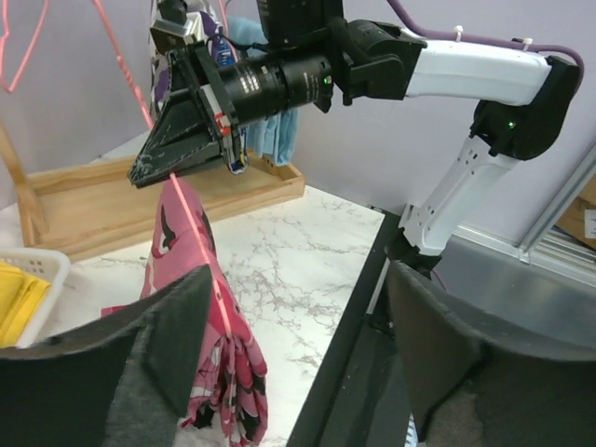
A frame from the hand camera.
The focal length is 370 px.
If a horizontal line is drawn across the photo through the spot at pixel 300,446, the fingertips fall above it.
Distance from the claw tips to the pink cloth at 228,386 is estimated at 262 mm.
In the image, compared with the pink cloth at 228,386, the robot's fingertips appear higher.
